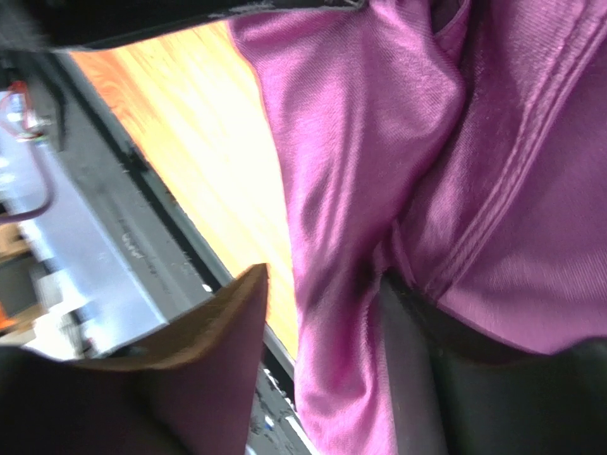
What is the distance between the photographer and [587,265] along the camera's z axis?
0.340 ft

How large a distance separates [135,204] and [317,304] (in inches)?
9.28

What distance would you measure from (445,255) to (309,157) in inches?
2.11

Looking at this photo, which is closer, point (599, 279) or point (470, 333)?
point (470, 333)

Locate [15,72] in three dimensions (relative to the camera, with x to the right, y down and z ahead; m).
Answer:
(-0.260, -0.141, 0.378)

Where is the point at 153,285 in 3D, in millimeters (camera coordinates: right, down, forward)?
(-131, 51, 364)

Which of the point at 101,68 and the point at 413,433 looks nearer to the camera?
the point at 413,433

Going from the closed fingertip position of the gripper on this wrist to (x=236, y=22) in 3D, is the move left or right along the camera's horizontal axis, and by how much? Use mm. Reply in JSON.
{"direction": "left", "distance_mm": 30}

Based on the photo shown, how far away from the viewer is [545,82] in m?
0.093

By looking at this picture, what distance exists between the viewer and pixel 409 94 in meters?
0.111

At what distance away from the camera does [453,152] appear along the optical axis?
116 millimetres

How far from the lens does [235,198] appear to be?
0.221 meters

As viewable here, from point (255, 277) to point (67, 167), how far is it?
362 millimetres

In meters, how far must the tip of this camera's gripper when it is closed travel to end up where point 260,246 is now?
0.079

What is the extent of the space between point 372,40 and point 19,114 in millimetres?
448

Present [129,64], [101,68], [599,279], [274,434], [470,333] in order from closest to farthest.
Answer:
[470,333], [599,279], [129,64], [101,68], [274,434]

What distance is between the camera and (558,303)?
0.113m

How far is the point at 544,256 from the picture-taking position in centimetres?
11.1

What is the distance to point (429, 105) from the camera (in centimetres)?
10.9

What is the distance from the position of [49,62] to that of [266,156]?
0.867 feet

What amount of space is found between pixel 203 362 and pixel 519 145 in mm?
92

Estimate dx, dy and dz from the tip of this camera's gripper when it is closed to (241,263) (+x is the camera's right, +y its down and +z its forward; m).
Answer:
(-0.043, 0.005, 0.096)

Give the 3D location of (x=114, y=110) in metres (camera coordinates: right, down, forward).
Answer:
(-0.132, -0.082, 0.291)

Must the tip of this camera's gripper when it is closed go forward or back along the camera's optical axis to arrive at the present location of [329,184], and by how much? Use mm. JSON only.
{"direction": "back", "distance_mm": 21}

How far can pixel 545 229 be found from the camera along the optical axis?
0.108 meters

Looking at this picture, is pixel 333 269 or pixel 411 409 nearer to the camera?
pixel 411 409

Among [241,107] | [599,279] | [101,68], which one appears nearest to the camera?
[599,279]
